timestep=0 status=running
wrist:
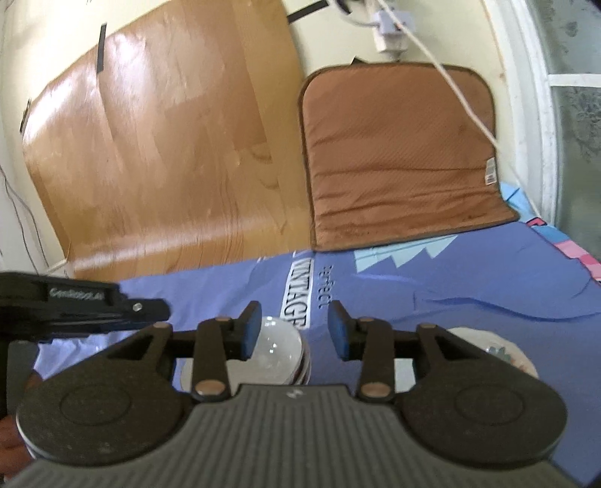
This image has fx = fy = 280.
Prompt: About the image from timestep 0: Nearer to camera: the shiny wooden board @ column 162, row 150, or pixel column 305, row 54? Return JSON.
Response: {"value": "pixel column 305, row 54"}

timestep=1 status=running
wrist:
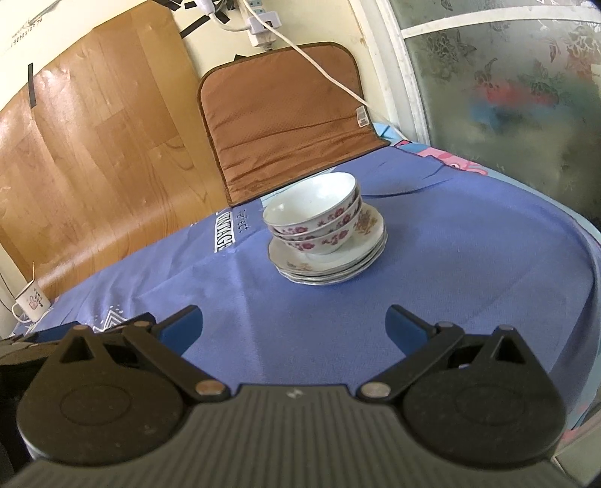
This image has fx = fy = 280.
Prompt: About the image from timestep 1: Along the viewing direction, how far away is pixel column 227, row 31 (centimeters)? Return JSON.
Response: {"value_cm": 48.2}

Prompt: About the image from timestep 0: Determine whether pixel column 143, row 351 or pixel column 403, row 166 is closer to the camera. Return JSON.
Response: {"value": "pixel column 143, row 351"}

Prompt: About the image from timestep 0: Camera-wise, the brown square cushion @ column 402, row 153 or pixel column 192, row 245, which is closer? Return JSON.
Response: {"value": "brown square cushion @ column 402, row 153"}

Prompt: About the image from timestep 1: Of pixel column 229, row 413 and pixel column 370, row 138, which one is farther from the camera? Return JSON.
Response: {"value": "pixel column 370, row 138"}

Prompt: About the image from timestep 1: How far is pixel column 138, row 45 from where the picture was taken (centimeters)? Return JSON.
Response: {"value_cm": 43.2}

